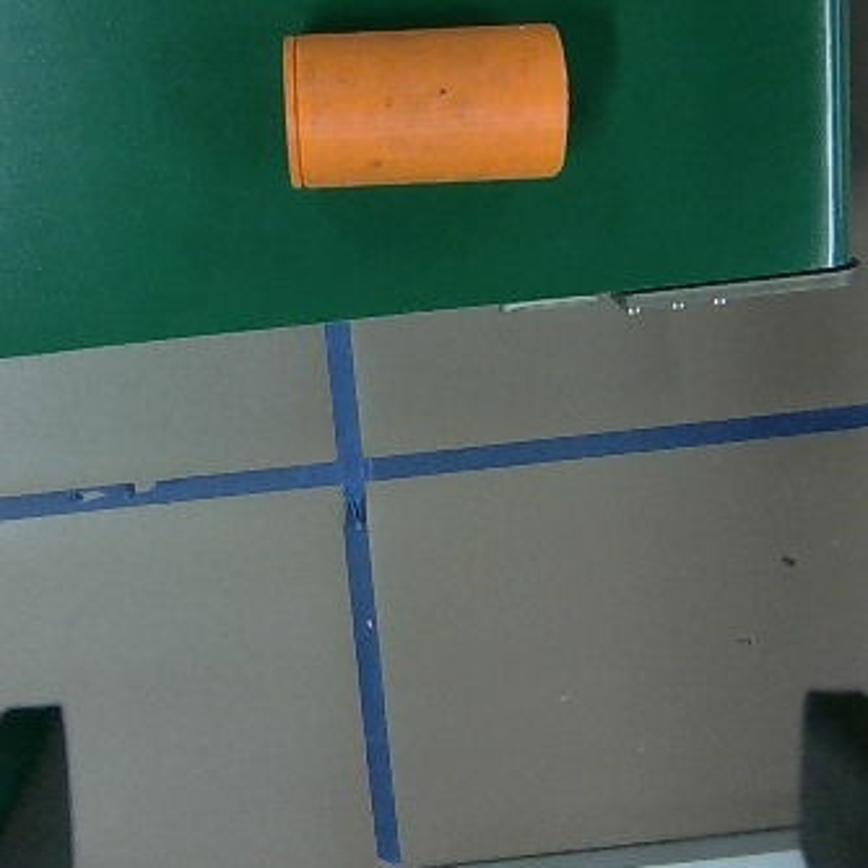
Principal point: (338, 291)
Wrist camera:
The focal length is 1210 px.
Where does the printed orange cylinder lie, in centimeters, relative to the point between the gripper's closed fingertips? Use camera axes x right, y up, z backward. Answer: (2.2, 11.2, -18.6)
